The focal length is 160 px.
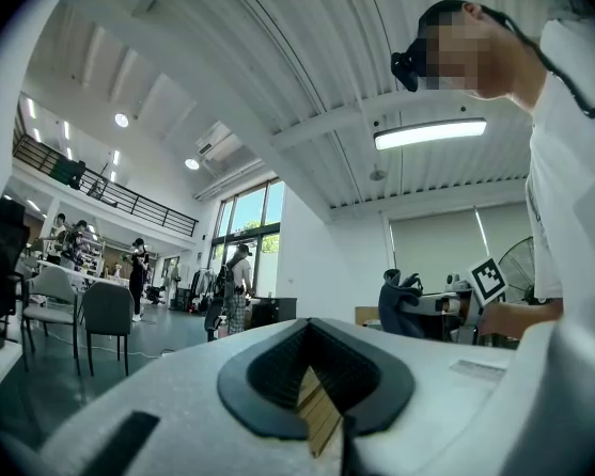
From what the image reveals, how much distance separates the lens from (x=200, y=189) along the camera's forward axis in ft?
21.50

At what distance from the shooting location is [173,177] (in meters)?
5.52

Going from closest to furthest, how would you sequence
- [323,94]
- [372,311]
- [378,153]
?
1. [323,94]
2. [378,153]
3. [372,311]

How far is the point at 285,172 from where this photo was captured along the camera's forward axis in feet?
6.57

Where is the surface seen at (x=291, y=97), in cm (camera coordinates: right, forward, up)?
(-7.3, 126.4, 135.2)

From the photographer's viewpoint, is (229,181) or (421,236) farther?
(229,181)

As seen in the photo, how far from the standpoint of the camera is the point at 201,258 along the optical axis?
5.48 meters

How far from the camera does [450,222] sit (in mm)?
2269

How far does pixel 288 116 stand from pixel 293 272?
2801 mm

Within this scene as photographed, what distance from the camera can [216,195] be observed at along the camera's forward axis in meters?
6.39

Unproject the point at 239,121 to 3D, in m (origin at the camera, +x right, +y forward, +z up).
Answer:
(-0.569, 1.332, 1.141)

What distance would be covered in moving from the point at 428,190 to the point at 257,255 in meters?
4.31

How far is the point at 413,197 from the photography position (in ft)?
8.20

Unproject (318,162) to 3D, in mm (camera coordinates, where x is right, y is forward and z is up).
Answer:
(290, 2101, 1046)

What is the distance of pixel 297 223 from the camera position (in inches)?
147.85

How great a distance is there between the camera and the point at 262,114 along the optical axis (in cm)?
145.3

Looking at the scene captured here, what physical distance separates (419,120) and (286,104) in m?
1.45

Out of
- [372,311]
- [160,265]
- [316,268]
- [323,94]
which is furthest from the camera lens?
[160,265]

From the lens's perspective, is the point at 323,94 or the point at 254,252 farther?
the point at 254,252

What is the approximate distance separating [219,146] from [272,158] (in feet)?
14.02

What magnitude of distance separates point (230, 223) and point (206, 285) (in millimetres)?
2322

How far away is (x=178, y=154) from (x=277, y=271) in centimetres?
628.1

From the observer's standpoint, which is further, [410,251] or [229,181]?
[229,181]
